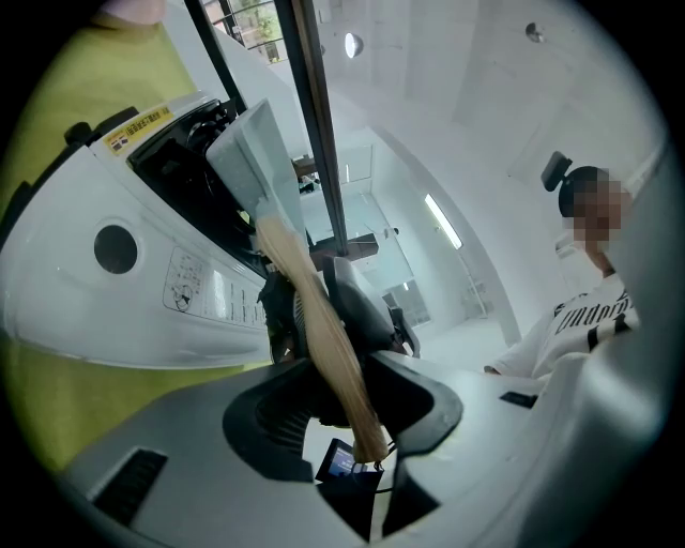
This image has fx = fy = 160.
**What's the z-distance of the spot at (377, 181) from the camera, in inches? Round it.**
approx. 150 in

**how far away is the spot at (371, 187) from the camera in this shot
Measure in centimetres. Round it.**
approx. 398 cm

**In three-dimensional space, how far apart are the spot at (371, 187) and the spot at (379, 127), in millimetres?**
approx. 1983 mm

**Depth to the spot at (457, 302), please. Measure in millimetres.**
approx. 2910 mm

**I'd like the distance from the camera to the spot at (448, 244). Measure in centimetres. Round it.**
approx. 292 cm

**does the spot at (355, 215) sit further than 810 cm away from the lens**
no

